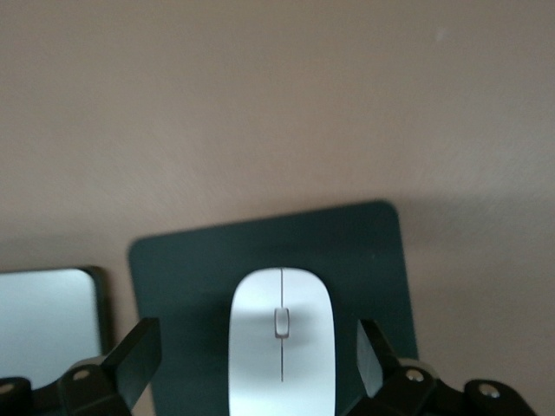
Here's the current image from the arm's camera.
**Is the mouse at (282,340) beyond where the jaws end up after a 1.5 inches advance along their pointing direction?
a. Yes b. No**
b. No

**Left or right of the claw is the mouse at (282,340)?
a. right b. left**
a. right

